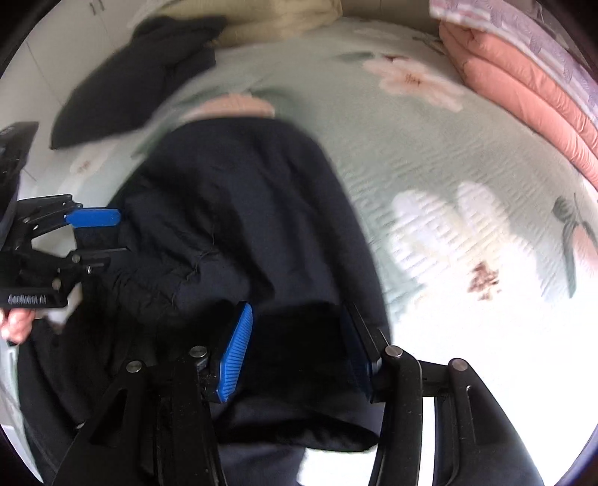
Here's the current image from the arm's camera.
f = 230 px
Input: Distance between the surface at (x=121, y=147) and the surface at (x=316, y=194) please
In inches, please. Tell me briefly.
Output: I get 16.9 in.
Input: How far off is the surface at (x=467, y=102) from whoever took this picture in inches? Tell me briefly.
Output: The camera is 10.7 in from the surface at (x=467, y=102).
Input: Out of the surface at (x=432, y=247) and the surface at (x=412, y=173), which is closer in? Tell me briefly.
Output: Closer: the surface at (x=432, y=247)
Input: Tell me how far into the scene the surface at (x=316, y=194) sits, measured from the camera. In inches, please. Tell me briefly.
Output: 5.7 in from the camera.
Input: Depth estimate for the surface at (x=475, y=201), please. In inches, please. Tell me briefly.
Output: Roughly 7.4 in.
